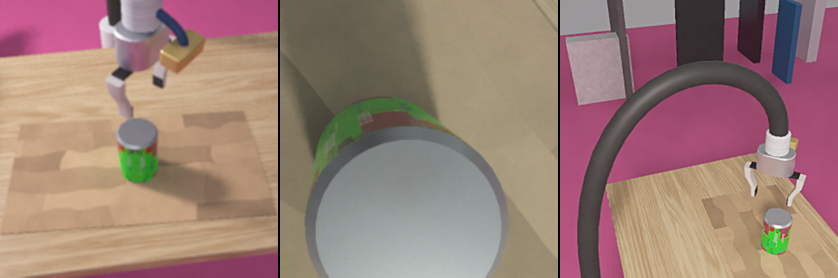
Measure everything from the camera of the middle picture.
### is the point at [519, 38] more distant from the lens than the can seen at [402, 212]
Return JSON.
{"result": true}

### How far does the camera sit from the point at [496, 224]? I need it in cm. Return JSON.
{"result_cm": 18.6}

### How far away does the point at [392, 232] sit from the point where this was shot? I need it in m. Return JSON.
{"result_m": 0.180}

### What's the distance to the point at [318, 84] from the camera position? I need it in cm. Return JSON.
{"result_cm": 27.4}

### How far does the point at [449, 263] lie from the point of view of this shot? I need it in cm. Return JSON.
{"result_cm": 18.6}

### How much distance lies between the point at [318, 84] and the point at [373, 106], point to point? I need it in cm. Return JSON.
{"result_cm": 5.3}

